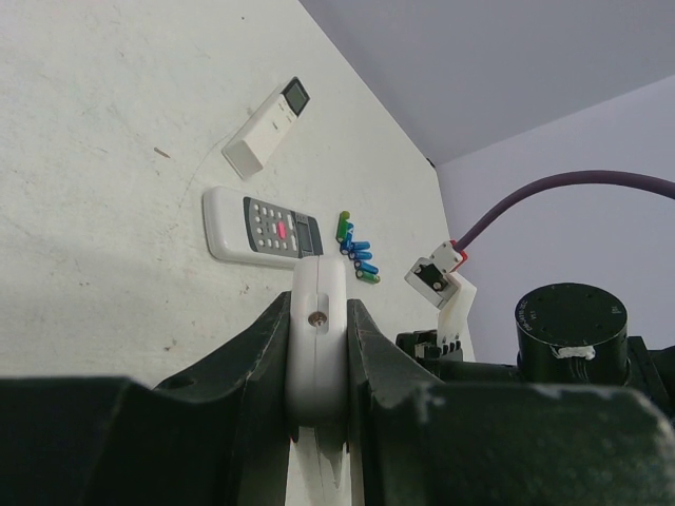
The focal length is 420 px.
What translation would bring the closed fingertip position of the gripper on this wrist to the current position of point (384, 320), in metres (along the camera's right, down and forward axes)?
(0.065, 0.060, 0.357)

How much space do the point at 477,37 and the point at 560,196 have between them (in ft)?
1.199

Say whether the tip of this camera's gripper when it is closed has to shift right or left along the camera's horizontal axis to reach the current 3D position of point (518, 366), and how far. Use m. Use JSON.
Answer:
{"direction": "right", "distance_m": 0.119}

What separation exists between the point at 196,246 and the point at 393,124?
1.935 ft

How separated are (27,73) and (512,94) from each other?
31.26 inches

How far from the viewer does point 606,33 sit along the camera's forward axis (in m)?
0.665

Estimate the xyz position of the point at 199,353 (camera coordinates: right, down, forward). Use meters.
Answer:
(-0.086, 0.061, 0.262)

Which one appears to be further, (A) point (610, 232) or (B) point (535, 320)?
(A) point (610, 232)

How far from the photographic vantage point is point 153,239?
0.256 meters

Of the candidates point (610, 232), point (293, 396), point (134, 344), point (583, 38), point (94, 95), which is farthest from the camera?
point (610, 232)

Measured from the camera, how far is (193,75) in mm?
330

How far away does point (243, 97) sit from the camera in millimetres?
382

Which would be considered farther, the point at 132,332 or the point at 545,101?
the point at 545,101

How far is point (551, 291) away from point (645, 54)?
727mm

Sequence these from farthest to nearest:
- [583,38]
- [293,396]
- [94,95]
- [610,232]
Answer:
[610,232]
[583,38]
[94,95]
[293,396]

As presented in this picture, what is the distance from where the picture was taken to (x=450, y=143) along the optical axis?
93.1cm

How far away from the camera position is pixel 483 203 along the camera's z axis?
92.0 cm

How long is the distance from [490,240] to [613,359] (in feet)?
2.293

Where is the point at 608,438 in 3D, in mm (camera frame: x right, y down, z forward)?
(20, 13, 31)

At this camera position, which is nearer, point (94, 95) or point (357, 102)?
point (94, 95)

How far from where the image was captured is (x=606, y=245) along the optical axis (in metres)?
0.765

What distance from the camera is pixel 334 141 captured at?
0.529 meters

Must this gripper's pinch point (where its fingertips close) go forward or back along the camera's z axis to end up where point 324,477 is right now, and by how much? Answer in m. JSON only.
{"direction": "back", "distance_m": 0.027}

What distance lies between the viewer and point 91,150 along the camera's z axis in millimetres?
236

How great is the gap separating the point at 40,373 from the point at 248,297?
148mm

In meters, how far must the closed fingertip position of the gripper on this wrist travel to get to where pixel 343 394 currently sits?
0.048

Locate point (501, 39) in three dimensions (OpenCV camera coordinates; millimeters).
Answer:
(272, -358, 673)
